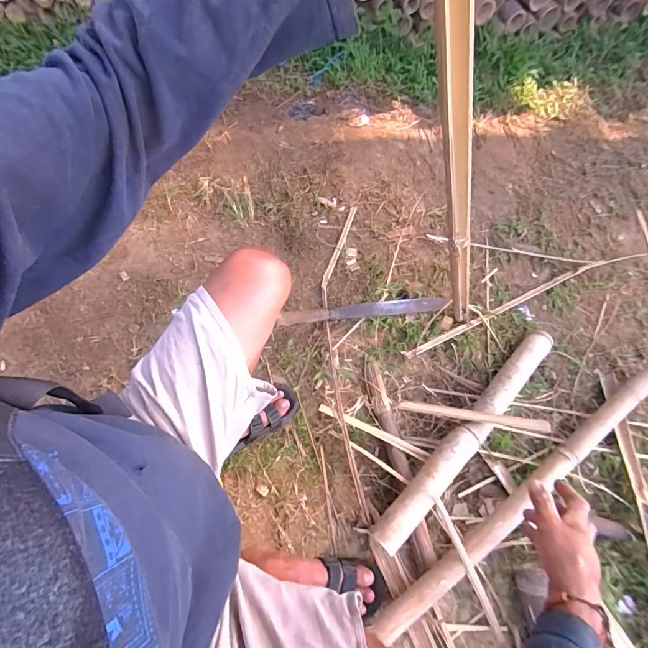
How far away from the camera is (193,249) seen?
103.3 centimetres

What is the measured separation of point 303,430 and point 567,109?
1.497m

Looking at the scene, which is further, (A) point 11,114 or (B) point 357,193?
(B) point 357,193

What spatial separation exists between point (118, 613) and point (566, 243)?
4.228 feet

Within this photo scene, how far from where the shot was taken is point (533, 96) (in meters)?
1.383

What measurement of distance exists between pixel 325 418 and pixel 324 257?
43.1 cm

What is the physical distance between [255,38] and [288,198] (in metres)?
0.854

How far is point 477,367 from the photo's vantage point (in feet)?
2.987

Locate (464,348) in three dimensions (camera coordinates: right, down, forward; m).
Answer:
(0.348, 0.061, 0.926)

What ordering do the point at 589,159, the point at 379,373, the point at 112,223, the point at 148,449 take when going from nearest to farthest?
the point at 112,223 → the point at 148,449 → the point at 379,373 → the point at 589,159

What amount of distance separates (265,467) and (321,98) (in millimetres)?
1225

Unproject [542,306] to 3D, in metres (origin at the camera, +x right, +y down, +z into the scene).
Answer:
(0.588, -0.046, 1.004)

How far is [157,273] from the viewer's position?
0.997 metres

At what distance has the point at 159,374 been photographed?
0.495 metres

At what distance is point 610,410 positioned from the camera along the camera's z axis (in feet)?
2.749

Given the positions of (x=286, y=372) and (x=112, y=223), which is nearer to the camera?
(x=112, y=223)

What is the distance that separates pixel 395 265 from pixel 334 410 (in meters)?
0.434

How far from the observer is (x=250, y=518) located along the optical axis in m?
0.765

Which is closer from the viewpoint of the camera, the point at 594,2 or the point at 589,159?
the point at 589,159

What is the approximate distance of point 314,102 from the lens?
1.311 meters

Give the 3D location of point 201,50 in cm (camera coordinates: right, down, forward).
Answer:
(-9.2, -20.4, 27.8)

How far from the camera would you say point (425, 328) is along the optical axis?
0.925 meters

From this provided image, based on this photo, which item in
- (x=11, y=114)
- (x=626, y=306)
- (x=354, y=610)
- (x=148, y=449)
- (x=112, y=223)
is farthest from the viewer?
(x=626, y=306)
